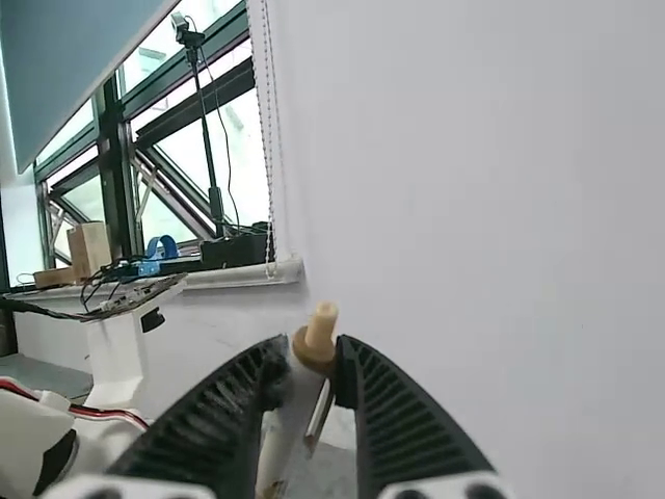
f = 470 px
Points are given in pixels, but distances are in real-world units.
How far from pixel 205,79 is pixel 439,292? 0.766 m.
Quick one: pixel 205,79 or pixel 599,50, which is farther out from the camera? Pixel 205,79.
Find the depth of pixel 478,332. 0.512 m.
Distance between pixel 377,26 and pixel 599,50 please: 0.259 m.
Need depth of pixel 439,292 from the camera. 0.541 m.
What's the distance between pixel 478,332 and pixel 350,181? 0.250 m.
